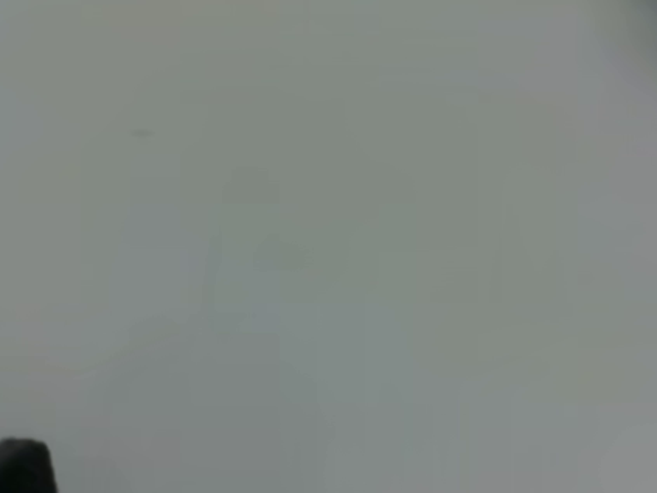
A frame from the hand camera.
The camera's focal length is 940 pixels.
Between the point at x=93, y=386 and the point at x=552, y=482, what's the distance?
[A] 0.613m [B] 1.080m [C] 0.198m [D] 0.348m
C
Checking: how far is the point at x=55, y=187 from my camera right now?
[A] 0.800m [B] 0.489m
B
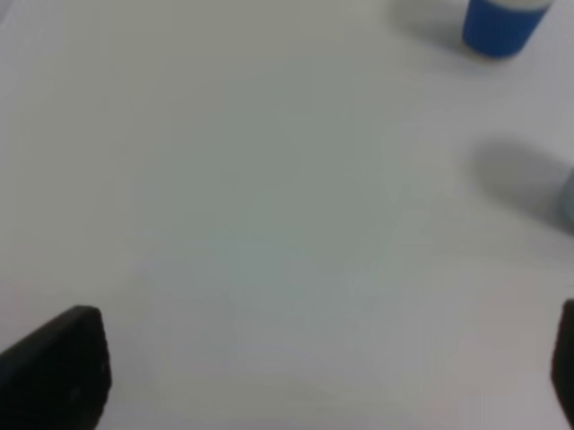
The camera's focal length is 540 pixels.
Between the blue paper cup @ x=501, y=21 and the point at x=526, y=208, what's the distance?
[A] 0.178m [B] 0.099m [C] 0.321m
A
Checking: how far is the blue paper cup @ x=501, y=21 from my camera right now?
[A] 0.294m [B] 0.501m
B
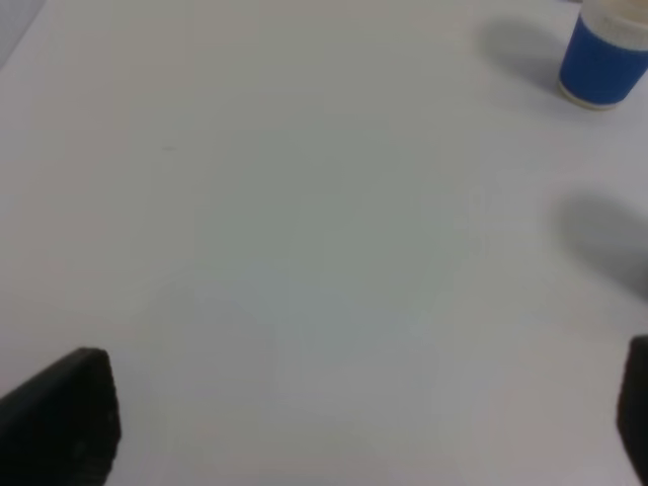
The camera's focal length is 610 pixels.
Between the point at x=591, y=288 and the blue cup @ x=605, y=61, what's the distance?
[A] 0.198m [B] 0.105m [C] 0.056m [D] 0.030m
A
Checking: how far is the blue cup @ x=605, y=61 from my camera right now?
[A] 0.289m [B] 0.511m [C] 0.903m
B
